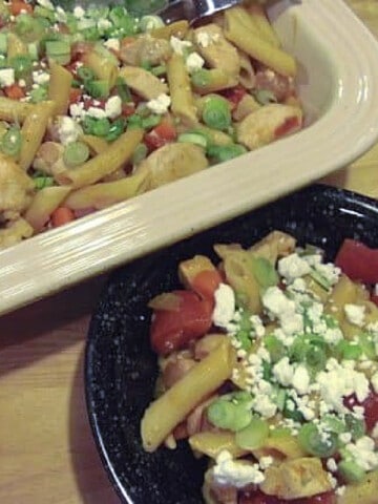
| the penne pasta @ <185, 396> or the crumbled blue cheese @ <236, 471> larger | The penne pasta |
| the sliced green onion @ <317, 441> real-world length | 15 mm |
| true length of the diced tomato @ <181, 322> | 27 mm |
